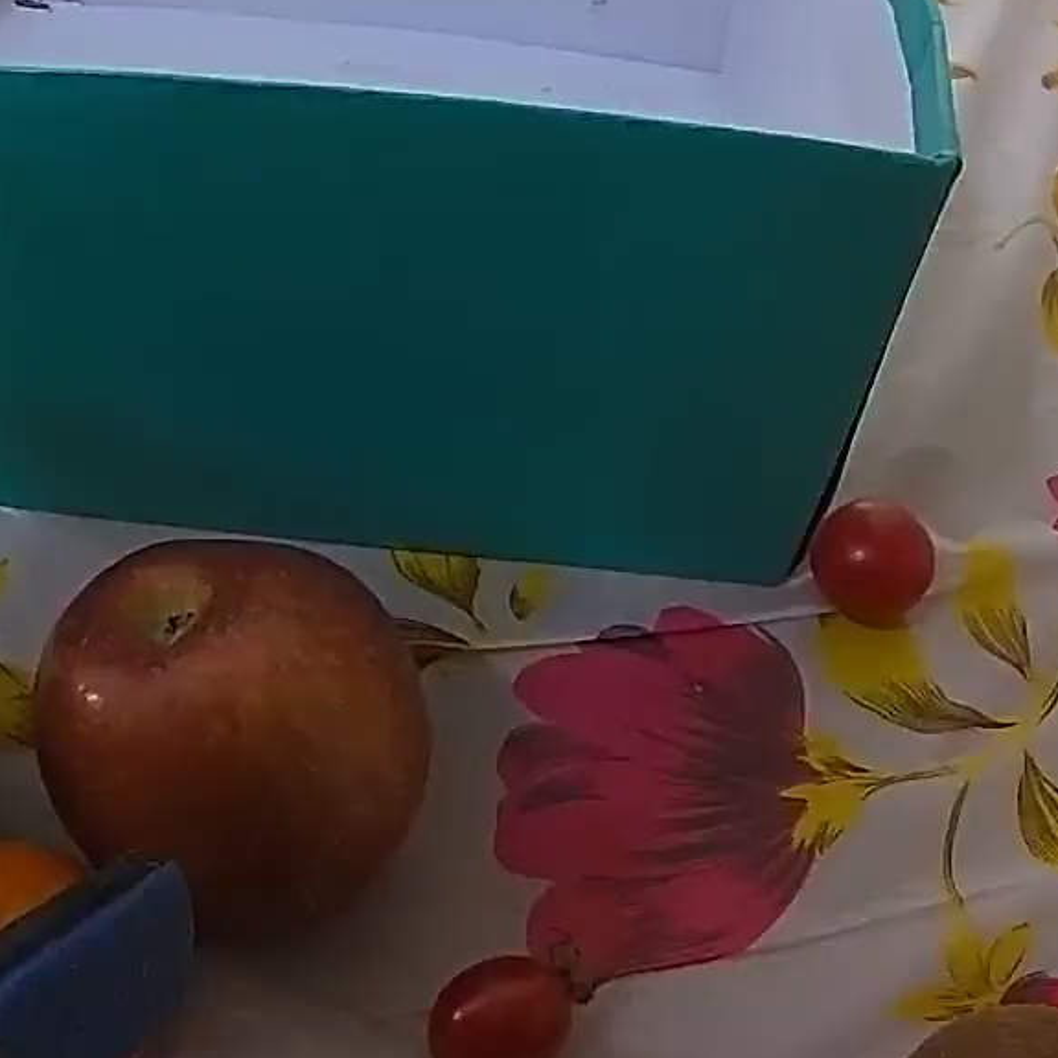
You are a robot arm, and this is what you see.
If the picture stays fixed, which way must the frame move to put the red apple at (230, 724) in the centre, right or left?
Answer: left
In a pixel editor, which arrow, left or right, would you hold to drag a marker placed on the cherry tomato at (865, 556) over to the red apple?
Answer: left
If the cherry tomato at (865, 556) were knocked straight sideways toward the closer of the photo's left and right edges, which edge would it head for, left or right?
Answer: right
